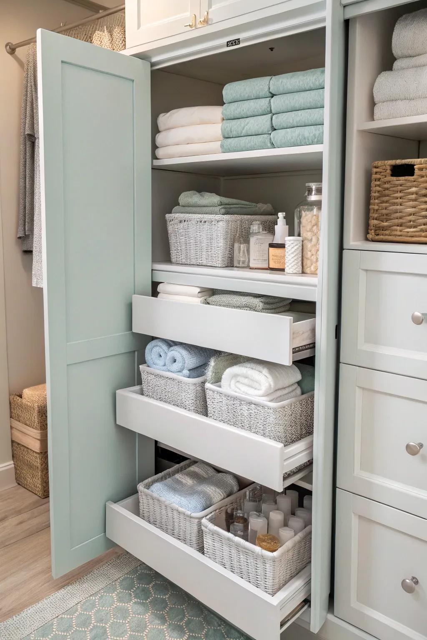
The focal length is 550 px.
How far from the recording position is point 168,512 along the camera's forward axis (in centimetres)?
175

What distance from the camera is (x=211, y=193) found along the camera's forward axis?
6.31ft

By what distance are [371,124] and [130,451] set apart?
1.35 meters

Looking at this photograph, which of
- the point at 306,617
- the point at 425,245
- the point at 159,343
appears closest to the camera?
the point at 425,245

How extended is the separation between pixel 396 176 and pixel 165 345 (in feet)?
2.88

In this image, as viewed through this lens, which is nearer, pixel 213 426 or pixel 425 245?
pixel 425 245

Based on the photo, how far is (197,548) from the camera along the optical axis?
1.68 metres

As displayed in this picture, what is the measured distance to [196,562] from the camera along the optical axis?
160cm

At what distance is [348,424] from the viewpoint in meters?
1.46

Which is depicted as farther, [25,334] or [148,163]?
[25,334]

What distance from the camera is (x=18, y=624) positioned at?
1.67m

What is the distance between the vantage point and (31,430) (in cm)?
239

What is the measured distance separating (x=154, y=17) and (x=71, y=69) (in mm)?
310

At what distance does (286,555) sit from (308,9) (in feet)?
4.61

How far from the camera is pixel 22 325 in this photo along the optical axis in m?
2.51

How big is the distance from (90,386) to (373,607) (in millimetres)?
1062

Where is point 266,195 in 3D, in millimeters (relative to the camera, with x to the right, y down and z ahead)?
(200, -469, 2076)

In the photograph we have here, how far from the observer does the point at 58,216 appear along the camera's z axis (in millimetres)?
1650

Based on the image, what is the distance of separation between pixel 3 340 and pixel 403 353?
69.3 inches

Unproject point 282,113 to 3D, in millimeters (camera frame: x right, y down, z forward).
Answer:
(192, -572, 1527)

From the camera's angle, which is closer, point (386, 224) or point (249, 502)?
point (386, 224)

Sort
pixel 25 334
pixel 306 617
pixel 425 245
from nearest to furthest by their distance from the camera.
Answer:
pixel 425 245, pixel 306 617, pixel 25 334

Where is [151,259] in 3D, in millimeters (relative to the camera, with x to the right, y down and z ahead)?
(-225, -221, 2018)
